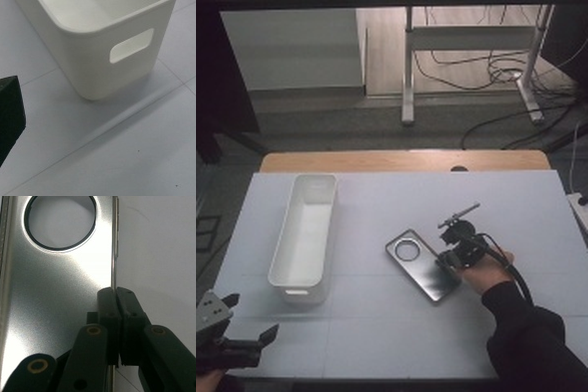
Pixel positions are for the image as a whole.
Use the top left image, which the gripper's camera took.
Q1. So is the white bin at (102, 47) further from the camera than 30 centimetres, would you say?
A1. no

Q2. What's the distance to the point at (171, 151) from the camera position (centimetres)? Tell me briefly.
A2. 18.4 centimetres or so.

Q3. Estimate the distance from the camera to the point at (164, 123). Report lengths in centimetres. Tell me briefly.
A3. The depth is 19.8 centimetres.

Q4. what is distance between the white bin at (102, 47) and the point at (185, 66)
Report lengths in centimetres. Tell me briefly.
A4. Just about 12.6 centimetres.

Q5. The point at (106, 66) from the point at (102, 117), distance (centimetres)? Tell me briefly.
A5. The distance is about 5.7 centimetres.

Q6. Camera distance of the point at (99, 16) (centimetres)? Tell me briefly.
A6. 27.6 centimetres or so.

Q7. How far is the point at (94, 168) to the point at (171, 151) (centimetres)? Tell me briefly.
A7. About 6.8 centimetres.

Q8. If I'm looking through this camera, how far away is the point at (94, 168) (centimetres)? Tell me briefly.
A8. 18.1 centimetres or so.

